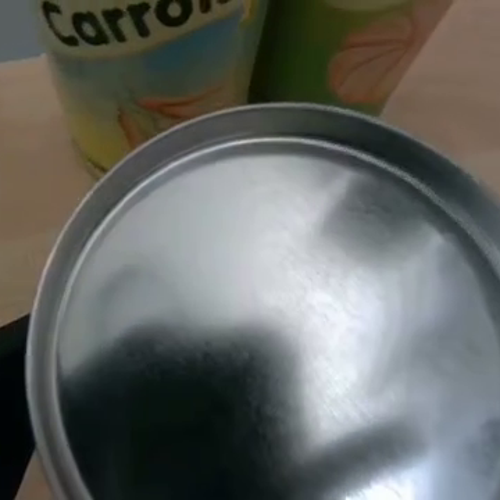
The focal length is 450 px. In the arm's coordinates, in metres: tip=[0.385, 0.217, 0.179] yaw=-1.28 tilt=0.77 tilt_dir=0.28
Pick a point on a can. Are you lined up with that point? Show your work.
Can: at (152, 57)
Spot straight below the gripper: (234, 332)
Gap right in the image ≈ -0.020 m
Gap up in the image ≈ 0.060 m
Image right, in the arm's axes = (cos(yaw), sin(yaw)) = (cos(-1.28), sin(-1.28)) = (0.287, -0.958)
Image up, in the arm's axes = (-sin(yaw), cos(yaw)) = (0.958, 0.287)
Move = gap right · image right + gap up · image up = -0.020 · (0.287, -0.958) + 0.060 · (0.958, 0.287) = (0.052, 0.036) m
Goal = tip + move = (0.385, 0.217) + (0.052, 0.036) = (0.437, 0.253) m
Length of the move = √(0.052² + 0.036²) = 0.063 m
Lined up (within 0.02 m)? 0.063 ≥ 0.02, so no
